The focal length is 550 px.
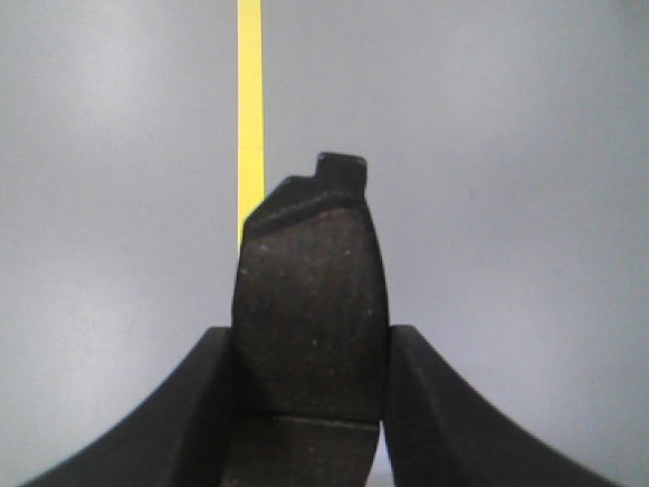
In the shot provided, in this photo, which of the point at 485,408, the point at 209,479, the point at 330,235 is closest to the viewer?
the point at 209,479

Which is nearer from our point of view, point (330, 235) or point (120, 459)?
point (120, 459)

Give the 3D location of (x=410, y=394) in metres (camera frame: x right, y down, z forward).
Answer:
(0.014, 0.024, 0.089)

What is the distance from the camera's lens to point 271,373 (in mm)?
112

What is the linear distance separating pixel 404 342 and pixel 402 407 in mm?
24

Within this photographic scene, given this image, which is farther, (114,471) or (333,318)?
(333,318)

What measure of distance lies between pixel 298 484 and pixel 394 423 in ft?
0.122

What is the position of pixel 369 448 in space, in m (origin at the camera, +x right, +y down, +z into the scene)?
(0.009, 0.041, 0.114)

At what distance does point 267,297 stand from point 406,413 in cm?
3.8

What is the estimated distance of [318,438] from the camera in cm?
11.5

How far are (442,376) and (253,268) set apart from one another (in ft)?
0.136

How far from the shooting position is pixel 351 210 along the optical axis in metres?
0.110

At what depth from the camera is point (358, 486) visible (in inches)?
4.59

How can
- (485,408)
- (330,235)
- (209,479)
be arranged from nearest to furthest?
(209,479) < (485,408) < (330,235)

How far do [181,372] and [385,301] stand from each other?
1.66 inches

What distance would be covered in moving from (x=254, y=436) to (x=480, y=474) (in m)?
0.057

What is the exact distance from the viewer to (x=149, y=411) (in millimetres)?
84

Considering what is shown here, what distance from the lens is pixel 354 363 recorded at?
0.366ft

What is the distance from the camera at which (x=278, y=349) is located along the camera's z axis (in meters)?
0.111

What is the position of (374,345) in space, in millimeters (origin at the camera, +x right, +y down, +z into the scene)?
(10, 20, 110)

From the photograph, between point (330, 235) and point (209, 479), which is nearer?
point (209, 479)

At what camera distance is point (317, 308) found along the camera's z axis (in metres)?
0.110

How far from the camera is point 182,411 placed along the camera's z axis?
8.3 centimetres
